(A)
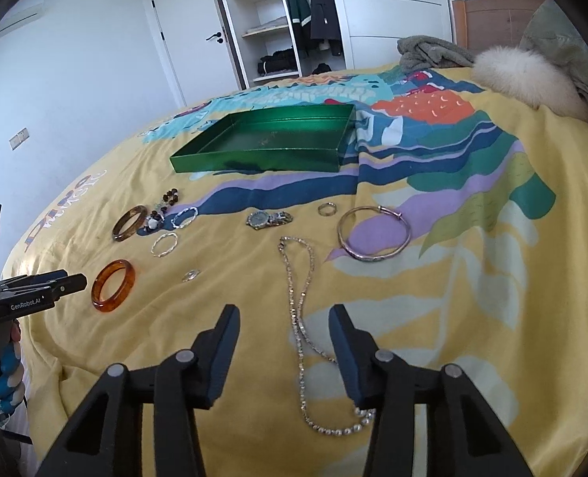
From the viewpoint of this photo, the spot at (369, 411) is 115 millimeters away.
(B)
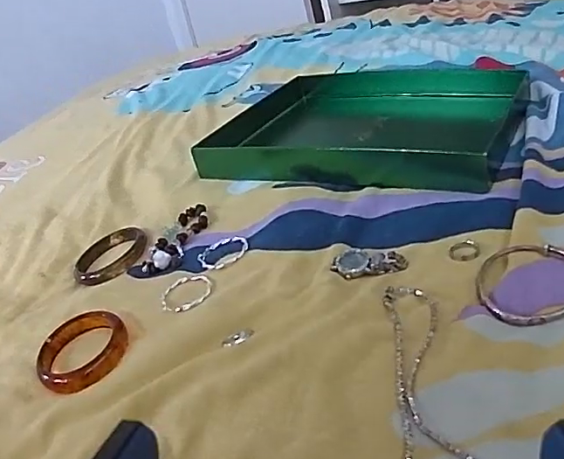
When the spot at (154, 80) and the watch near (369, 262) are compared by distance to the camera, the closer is the watch near (369, 262).
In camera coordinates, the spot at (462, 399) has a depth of 232 millimeters.
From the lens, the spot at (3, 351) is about 395 millimeters away.
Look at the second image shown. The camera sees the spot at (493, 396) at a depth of 226 millimeters.
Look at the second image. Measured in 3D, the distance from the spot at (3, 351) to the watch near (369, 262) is 305 millimeters.
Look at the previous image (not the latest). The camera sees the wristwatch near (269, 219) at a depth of 268 millimeters.
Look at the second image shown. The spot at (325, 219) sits 416 millimeters from the camera.
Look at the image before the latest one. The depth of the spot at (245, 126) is 509 millimeters.
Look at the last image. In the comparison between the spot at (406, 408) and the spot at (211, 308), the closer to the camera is the spot at (406, 408).
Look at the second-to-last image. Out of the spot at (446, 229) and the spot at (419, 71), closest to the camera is the spot at (446, 229).
